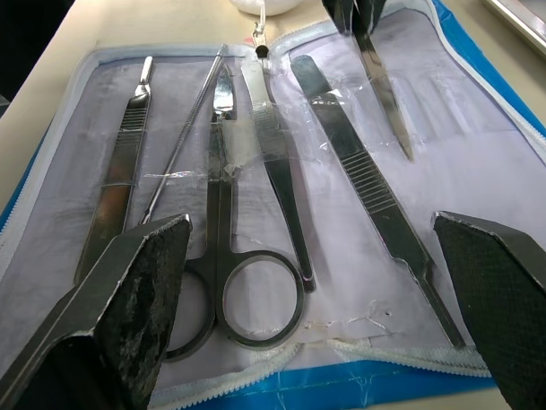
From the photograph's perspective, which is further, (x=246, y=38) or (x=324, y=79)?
(x=246, y=38)

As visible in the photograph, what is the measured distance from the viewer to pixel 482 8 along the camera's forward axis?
176mm

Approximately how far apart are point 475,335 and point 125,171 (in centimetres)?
11.3

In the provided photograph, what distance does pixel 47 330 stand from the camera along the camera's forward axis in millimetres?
53

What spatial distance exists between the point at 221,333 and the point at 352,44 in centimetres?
13.6

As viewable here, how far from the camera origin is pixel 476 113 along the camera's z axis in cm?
11.9

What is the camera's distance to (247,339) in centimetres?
8.3

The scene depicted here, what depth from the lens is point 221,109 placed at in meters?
0.137

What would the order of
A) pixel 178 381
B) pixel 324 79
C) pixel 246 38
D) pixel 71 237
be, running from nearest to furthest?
pixel 178 381
pixel 71 237
pixel 324 79
pixel 246 38

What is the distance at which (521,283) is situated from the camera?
0.062m

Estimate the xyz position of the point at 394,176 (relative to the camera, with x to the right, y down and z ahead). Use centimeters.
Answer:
(3.8, -0.9, 10.8)

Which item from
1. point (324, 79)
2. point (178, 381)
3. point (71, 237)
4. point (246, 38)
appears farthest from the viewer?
point (246, 38)

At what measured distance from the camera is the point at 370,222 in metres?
0.100

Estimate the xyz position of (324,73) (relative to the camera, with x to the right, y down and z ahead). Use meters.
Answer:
(0.021, -0.055, 0.146)

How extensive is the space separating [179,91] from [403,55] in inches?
3.77

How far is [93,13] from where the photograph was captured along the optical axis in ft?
0.744

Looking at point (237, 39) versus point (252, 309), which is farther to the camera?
point (237, 39)

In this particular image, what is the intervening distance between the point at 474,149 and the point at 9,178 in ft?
0.511

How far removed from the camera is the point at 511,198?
0.097 metres

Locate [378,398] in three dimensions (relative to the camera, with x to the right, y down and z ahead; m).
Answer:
(0.023, 0.041, 0.074)

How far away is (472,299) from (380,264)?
0.073 ft

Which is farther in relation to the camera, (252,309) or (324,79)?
(324,79)
